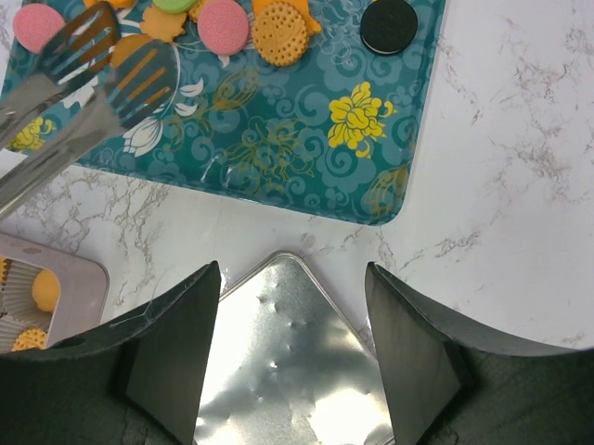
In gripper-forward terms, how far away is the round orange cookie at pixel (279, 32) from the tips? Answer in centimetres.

23.1 cm.

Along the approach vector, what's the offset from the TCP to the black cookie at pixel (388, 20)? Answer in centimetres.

23.8 cm.

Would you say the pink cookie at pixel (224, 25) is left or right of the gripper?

Left.

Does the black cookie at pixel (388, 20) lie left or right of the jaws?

Right.

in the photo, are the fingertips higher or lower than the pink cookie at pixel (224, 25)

Lower.

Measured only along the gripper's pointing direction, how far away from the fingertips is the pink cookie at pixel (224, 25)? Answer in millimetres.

248 mm.

